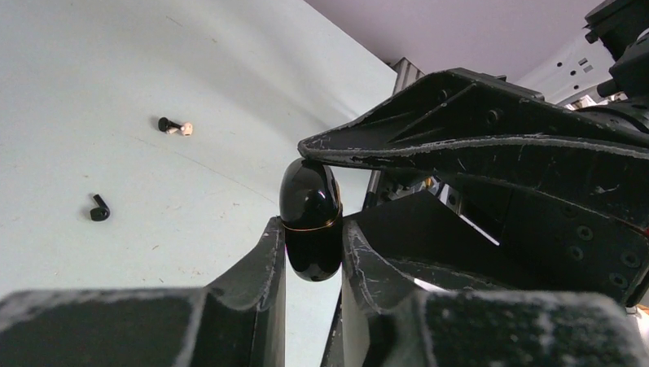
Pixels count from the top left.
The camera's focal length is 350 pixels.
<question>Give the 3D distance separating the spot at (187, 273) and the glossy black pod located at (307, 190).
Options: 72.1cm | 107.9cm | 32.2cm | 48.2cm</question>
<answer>32.2cm</answer>
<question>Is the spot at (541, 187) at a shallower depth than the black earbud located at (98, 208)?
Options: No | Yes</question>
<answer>Yes</answer>
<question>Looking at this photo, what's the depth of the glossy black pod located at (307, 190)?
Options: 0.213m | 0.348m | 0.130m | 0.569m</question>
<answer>0.130m</answer>
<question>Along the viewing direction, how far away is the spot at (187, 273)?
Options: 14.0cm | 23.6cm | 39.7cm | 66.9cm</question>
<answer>39.7cm</answer>
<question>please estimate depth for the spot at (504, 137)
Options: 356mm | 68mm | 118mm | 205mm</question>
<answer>118mm</answer>
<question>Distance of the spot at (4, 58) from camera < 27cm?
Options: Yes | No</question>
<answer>No</answer>
